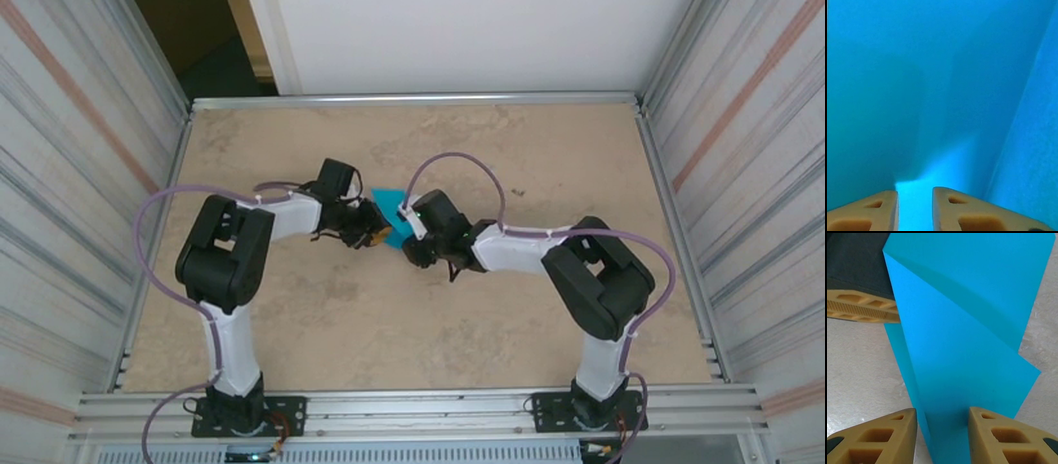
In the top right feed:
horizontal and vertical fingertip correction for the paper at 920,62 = Right: 2 mm / up: 51 mm
